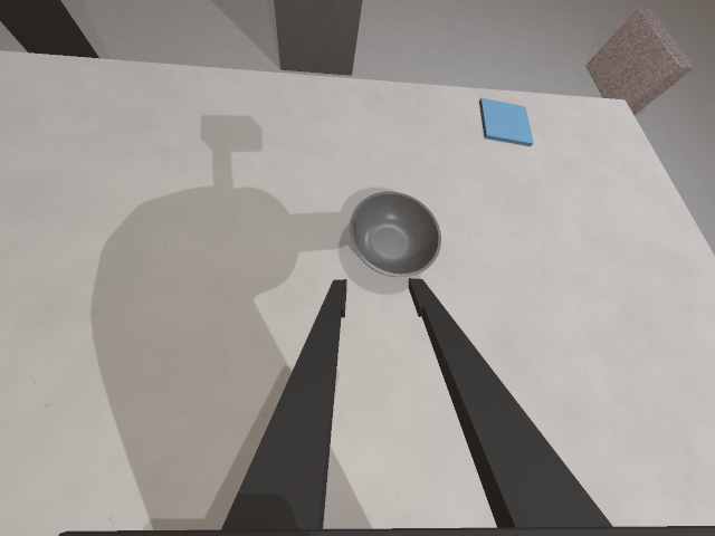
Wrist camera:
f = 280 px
- is the tile at 505,122 closer than 20 centimeters to the camera
Reply YES or NO.
= NO
- distance from the tile at 505,122 to the bowl at 394,233? (in cm) Digits only.
= 25.0
- depth from camera for the bowl at 394,233
(in cm) Digits only.
= 29.6
- Who is nearer to the camera, the spot at 155,208 or the spot at 369,154?
= spot at 155,208
- Is the spot at 607,280 nearer to the point the photo was taken from than the spot at 156,326? Reply YES or NO.
= NO
